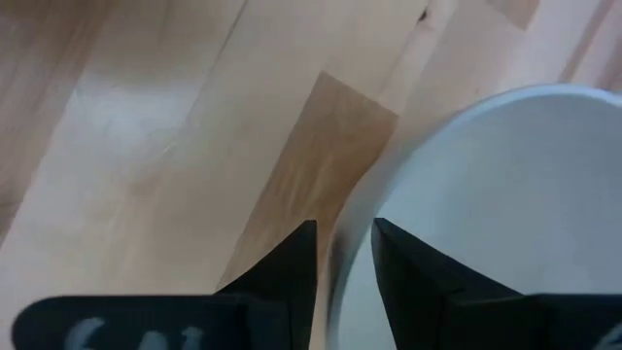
The camera is separated from the surface at [332, 81] by 149 millimetres.
Of the pair the surface at [504, 85] and the surface at [211, 159], the one farther out is the surface at [504, 85].
The estimated distance from the surface at [165, 41] to the surface at [497, 74] is 167 millimetres.
In this image, the depth of the surface at [200, 165] is roughly 141 millimetres.
The camera is separated from the surface at [165, 41] by 130 millimetres.
